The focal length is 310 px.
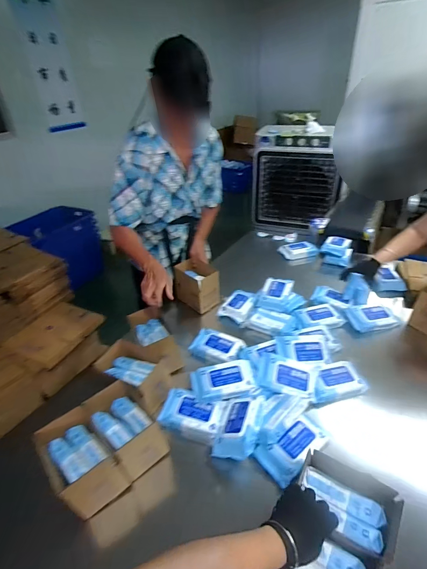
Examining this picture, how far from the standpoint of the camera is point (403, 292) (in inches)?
51.45

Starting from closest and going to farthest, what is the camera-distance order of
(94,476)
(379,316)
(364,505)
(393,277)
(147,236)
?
(364,505) → (94,476) → (379,316) → (147,236) → (393,277)

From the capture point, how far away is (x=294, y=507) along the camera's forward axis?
0.51 m

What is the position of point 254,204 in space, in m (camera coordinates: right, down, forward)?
(0.345, -0.674, 2.571)

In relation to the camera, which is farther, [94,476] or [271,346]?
[271,346]

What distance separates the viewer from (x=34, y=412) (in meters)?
0.95

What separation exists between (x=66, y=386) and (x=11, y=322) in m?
0.30

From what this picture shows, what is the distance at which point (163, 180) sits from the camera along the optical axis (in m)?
1.10

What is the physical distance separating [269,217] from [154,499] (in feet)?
7.40

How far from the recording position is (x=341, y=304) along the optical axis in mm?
1186

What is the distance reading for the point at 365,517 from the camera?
22.14 inches

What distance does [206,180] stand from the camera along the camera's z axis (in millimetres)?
1255

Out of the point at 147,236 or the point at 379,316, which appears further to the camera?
the point at 147,236

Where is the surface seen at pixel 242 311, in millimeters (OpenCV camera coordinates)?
(114, 103, 1190)

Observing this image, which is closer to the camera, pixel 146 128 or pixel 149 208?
pixel 146 128

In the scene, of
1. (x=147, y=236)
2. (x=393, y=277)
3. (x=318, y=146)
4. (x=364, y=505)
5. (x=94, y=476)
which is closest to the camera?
(x=364, y=505)

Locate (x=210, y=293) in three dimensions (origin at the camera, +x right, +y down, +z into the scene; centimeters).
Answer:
(-1.2, 3.7, 122.0)

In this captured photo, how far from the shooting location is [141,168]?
1045mm

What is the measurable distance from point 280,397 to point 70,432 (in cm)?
54.2

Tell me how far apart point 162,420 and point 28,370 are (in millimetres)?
477

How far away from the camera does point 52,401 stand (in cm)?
100.2

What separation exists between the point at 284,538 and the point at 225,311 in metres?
0.80

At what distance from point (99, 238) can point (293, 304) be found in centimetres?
189.3
